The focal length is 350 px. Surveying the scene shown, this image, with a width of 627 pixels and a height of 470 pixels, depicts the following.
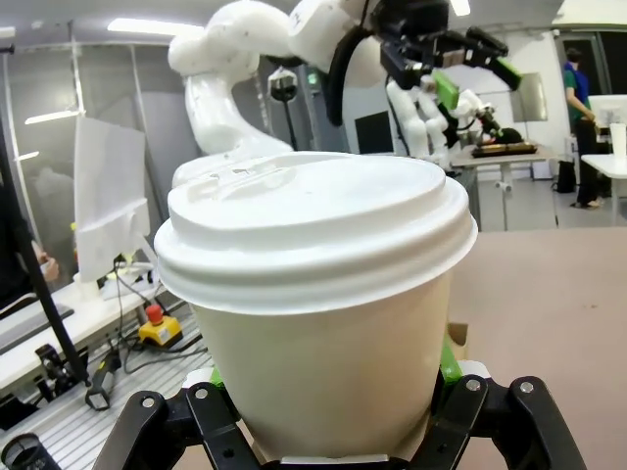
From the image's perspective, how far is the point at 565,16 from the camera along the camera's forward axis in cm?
377.1

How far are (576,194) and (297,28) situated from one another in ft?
16.724

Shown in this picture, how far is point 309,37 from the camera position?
15.83 inches

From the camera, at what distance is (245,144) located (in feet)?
2.176

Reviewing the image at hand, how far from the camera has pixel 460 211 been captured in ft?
0.260

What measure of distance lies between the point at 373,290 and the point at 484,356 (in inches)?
13.01

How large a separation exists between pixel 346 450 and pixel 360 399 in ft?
0.081

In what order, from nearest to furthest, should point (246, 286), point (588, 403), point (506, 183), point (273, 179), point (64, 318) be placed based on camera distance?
point (246, 286) < point (273, 179) < point (588, 403) < point (64, 318) < point (506, 183)

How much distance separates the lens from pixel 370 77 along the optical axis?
0.530 meters

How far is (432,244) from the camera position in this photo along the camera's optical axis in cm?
7.2

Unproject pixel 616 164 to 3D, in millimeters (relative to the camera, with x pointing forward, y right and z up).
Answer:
(1106, 1307, 341)

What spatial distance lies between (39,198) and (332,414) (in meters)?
2.821

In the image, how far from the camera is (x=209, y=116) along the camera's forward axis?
651mm

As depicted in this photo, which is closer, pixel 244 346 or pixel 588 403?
pixel 244 346

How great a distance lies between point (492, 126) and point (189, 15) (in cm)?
291.2

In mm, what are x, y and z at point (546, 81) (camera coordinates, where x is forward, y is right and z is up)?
(4538, 3813, 2645)

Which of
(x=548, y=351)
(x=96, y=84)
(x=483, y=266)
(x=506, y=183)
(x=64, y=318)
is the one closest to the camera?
(x=548, y=351)

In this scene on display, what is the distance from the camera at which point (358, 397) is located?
0.274 feet

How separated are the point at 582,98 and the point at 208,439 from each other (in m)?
4.512

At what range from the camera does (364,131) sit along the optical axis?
3.024 meters

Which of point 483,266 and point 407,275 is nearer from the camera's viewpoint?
point 407,275

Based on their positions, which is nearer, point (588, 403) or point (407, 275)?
point (407, 275)

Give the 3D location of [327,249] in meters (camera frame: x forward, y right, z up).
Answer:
(0.068, 0.003, -0.001)
